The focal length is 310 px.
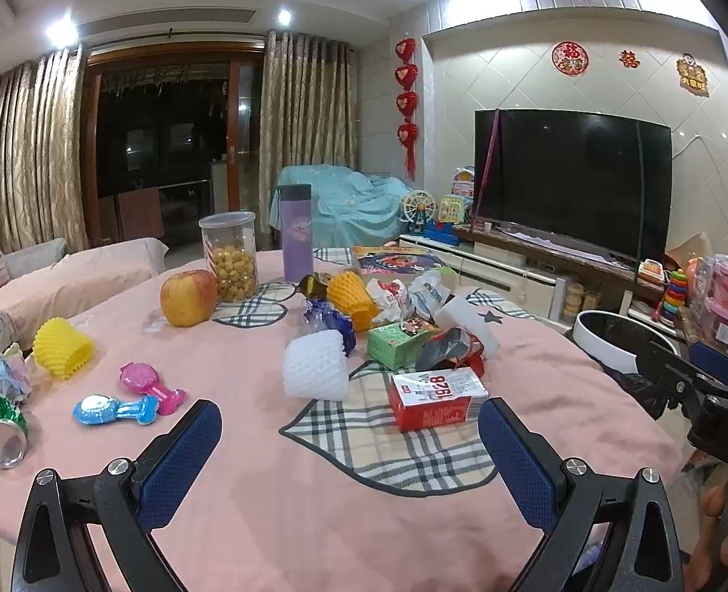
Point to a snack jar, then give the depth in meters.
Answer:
(227, 262), 0.500 meters

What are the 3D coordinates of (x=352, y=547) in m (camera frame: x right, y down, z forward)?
(-0.005, 0.154, 0.147)

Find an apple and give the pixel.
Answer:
[188, 298]

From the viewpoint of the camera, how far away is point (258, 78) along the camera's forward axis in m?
2.22

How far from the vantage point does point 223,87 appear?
248.0cm

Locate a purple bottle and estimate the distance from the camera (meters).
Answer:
(297, 240), 0.590 meters

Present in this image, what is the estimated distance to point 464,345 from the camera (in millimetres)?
283

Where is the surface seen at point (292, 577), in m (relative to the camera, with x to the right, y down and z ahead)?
(-0.039, 0.163, 0.122)

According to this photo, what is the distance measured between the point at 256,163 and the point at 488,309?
264.0cm

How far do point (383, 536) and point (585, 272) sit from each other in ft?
4.89

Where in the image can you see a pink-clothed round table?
[312, 485]

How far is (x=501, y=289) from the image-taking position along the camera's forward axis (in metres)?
1.57

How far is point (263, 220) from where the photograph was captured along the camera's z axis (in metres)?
2.58

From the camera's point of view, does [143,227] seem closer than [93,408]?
No

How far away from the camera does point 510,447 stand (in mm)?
82

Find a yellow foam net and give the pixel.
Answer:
(62,346)

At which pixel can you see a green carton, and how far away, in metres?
(397, 341), 0.349 metres

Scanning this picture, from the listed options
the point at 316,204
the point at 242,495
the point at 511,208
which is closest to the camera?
the point at 242,495

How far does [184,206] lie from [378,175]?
2.25 m

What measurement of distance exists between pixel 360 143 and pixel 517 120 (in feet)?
5.83

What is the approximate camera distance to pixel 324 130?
262.2 centimetres

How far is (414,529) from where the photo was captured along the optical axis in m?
0.16

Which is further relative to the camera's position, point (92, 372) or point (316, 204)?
point (316, 204)
